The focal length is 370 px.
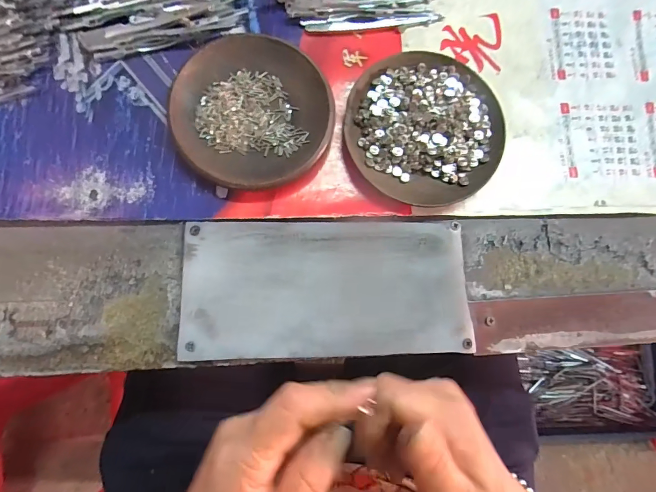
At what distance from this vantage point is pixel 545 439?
0.91m

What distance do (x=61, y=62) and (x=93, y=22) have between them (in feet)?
0.12

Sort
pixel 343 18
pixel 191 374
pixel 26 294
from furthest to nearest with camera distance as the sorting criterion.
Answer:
pixel 191 374, pixel 343 18, pixel 26 294

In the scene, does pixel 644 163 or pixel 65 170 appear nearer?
pixel 65 170

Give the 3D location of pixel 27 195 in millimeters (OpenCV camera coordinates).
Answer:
(-208, -35, 260)

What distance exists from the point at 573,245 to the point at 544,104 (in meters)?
0.11

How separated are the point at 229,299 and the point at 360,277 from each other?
9.1 cm

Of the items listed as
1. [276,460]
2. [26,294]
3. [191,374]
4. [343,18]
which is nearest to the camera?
[276,460]

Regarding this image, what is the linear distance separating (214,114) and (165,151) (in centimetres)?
4.6

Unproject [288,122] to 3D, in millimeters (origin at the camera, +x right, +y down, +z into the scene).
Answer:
(-29, -91, 274)

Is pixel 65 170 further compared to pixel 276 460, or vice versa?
pixel 65 170

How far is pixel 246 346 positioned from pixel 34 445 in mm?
898

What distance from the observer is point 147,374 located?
385 millimetres

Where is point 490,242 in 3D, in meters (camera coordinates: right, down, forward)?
(0.123, -0.002, 0.278)

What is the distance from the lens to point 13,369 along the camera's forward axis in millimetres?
250

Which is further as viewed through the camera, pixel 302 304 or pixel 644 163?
pixel 644 163

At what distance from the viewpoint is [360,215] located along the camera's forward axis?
27.2cm

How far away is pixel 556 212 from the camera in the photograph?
276 millimetres

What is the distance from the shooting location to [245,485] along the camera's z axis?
0.17m

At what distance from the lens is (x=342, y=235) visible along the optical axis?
265 millimetres

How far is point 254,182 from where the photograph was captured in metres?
0.26

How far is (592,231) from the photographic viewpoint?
0.28m

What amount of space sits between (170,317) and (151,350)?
2.5cm
